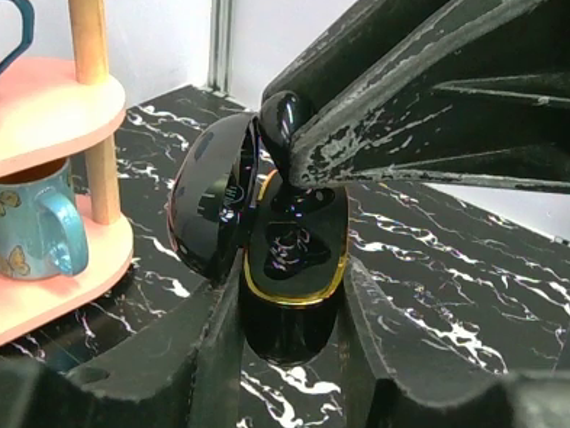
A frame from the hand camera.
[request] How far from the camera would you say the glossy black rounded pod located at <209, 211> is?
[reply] about 115 mm
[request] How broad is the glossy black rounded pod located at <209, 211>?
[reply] about 17 mm
